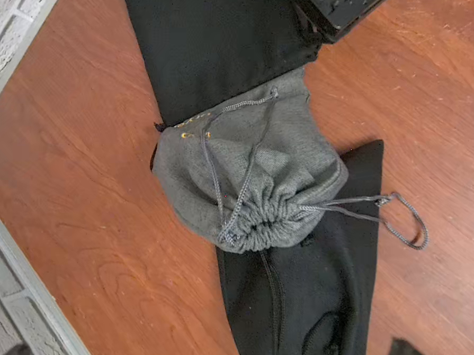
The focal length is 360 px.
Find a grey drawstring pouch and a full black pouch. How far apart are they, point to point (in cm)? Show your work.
Grey drawstring pouch: pixel (251, 175), depth ~ 33.3 cm
Full black pouch: pixel (301, 318), depth ~ 32.0 cm
Difference across the image ~ 12.7 cm
Depth difference = 33.3 - 32.0 = 1.3 cm
Straight-line distance = sqrt(difference across the image**2 + depth difference**2) = sqrt(12.7**2 + 1.3**2) = 12.8 cm
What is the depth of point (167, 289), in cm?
44.5
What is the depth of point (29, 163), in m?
0.546
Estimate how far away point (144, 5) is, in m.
0.474
